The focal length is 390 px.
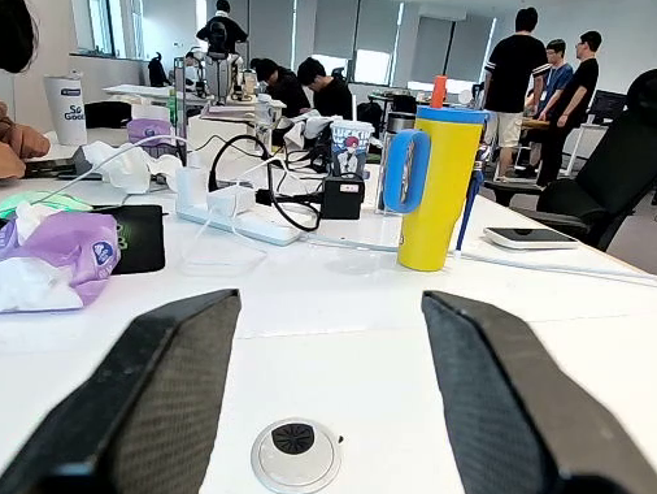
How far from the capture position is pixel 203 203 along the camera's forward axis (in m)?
0.64

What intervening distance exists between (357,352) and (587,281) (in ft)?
1.29

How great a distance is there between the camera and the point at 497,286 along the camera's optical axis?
517 millimetres

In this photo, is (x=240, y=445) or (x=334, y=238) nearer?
(x=240, y=445)

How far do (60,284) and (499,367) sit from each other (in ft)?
1.40

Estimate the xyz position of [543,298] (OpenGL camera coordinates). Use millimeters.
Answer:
(270, -65, -494)

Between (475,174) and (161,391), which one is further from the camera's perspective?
(475,174)

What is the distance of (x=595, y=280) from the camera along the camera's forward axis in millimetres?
561

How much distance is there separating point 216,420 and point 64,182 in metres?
0.87

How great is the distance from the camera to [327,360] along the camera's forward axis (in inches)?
13.55

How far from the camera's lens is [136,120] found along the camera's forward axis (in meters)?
1.16

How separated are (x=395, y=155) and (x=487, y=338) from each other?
16.70 inches

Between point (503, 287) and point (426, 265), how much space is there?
0.332ft

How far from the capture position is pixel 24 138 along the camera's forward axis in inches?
33.37

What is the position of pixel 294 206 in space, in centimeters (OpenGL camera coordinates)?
(-6.5, 7.7, -74.9)

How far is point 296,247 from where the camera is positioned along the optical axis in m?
0.59

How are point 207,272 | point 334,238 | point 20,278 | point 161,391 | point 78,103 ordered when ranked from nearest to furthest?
point 161,391, point 20,278, point 207,272, point 334,238, point 78,103

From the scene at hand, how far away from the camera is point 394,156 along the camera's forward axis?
0.47m

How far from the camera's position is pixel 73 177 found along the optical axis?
80.8cm

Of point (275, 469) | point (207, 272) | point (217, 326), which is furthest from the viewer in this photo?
point (207, 272)

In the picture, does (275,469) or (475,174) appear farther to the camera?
(475,174)

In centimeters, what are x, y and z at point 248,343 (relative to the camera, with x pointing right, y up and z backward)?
(-7.4, -9.0, -35.7)

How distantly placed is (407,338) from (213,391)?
33.0 cm
